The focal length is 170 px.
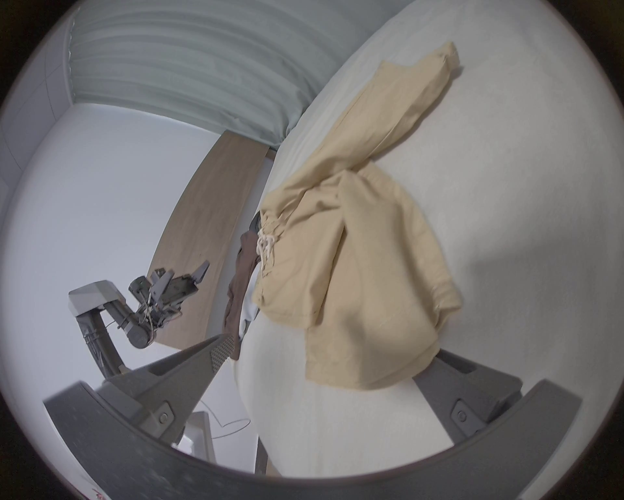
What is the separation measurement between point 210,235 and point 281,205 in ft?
2.558

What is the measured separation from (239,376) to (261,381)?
189 millimetres

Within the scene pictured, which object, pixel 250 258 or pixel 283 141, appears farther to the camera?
pixel 283 141

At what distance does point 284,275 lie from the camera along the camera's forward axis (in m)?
0.300

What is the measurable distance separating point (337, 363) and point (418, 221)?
14.0 centimetres

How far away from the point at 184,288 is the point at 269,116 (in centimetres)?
124.7

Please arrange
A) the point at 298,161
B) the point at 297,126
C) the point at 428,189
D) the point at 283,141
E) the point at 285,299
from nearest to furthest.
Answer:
the point at 428,189 → the point at 285,299 → the point at 298,161 → the point at 297,126 → the point at 283,141

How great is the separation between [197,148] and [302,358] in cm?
148.6

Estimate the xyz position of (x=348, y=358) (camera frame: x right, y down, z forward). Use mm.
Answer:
(32, 93, 129)

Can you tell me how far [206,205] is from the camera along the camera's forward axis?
2.964 feet

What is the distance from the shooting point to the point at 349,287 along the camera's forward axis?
161 mm

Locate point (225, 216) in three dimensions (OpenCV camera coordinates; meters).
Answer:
(-0.520, -0.205, 0.945)

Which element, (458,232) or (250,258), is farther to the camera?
(250,258)

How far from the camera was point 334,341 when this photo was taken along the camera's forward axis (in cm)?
15.2

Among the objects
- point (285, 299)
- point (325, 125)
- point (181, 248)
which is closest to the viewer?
point (285, 299)

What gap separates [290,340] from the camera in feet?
0.733

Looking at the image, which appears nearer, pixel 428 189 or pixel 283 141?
pixel 428 189

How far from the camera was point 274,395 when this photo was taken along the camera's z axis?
209 millimetres

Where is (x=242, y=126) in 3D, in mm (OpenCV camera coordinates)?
(-532, -957, 1071)

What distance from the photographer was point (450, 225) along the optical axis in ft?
0.298

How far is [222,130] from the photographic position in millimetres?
1065

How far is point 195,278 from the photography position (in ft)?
1.116

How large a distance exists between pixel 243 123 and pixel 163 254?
1.077 m
